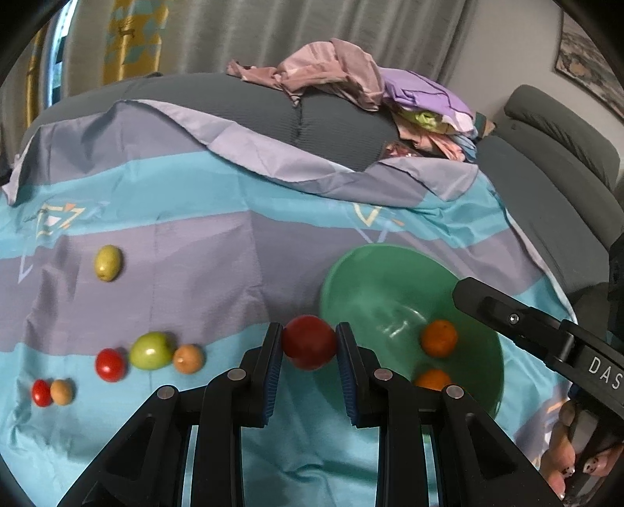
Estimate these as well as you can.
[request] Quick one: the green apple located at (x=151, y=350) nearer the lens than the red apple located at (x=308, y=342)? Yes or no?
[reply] no
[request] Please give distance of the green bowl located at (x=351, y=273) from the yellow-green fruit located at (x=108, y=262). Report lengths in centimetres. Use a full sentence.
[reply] The distance separating the green bowl located at (x=351, y=273) and the yellow-green fruit located at (x=108, y=262) is roughly 27.6 cm.
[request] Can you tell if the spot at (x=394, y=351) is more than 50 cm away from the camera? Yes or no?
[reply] no
